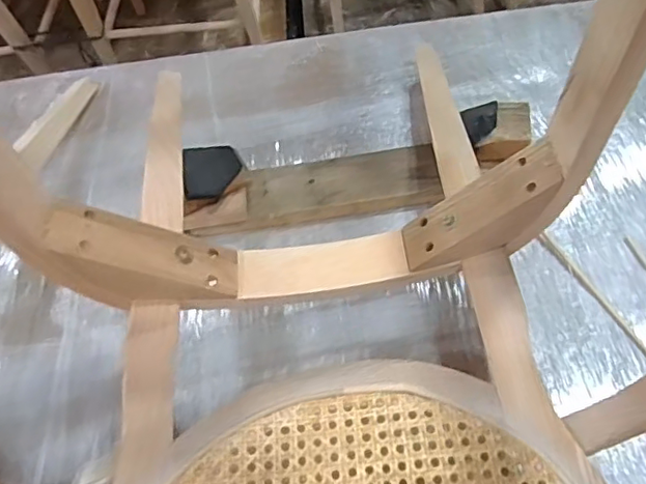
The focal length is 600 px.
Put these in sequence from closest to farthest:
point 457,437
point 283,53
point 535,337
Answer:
point 457,437, point 535,337, point 283,53

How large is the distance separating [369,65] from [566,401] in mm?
588

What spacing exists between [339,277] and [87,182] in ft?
1.495

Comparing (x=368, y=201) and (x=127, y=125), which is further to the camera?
(x=127, y=125)

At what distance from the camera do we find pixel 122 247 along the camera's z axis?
0.553 metres

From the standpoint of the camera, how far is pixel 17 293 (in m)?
0.816

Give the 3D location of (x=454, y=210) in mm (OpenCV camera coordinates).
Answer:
(132, -32, 586)

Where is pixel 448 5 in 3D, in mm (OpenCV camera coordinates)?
(431, -810, 1954)

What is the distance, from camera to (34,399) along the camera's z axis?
2.424 feet

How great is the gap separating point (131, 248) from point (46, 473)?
0.943 ft

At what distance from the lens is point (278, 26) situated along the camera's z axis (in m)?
2.028

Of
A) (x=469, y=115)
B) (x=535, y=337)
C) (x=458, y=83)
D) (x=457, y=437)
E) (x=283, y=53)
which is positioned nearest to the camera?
(x=457, y=437)

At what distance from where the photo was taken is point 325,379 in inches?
23.09

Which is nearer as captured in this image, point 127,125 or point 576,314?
point 576,314

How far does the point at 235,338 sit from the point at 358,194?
9.28 inches

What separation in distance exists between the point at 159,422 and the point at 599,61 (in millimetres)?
464

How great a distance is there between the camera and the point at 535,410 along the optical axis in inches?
20.64

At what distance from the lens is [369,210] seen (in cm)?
78.8

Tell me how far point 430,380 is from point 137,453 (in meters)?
0.255

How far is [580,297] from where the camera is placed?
682 mm

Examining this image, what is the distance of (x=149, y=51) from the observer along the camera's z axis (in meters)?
2.035

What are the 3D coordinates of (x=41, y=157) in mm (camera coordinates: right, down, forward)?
(-388, -123, 880)
